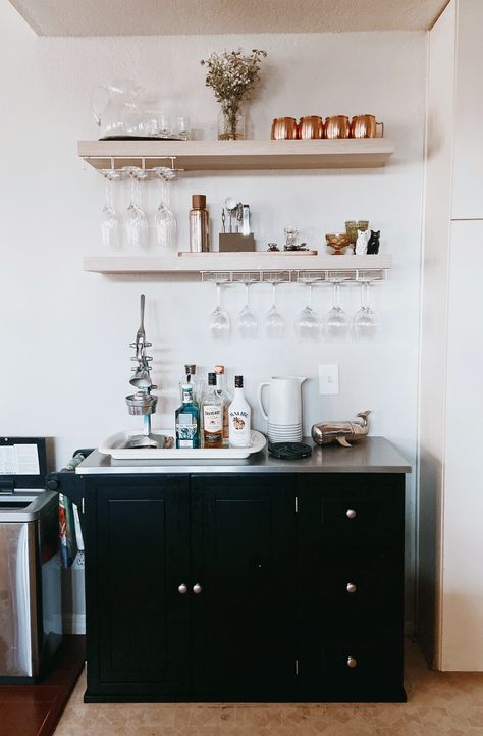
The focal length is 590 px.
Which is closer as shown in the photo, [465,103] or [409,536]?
[465,103]

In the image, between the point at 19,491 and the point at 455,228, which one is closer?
the point at 455,228

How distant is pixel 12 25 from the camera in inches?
97.4

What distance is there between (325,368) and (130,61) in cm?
154

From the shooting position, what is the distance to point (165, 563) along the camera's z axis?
7.12 feet

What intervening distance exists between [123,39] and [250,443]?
69.4 inches

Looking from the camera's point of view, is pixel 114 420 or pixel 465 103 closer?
pixel 465 103

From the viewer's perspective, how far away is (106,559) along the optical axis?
7.13 feet

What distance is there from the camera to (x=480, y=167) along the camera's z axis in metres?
2.17

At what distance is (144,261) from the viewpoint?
2.31 m

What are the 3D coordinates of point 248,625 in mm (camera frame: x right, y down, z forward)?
(24, 941, 2170)

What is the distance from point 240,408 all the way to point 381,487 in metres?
0.60

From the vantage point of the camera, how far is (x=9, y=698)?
2244 millimetres

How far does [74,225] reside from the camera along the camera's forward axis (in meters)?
2.55

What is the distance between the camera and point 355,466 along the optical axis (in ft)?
6.93

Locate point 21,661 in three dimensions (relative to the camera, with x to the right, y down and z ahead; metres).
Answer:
(-0.86, 1.14, 2.32)

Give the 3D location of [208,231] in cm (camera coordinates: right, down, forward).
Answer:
(-14, -57, 249)

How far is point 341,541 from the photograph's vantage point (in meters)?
2.14

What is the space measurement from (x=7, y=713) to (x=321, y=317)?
1944 mm

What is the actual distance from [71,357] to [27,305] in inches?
11.6

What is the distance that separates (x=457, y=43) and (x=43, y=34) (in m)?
1.65
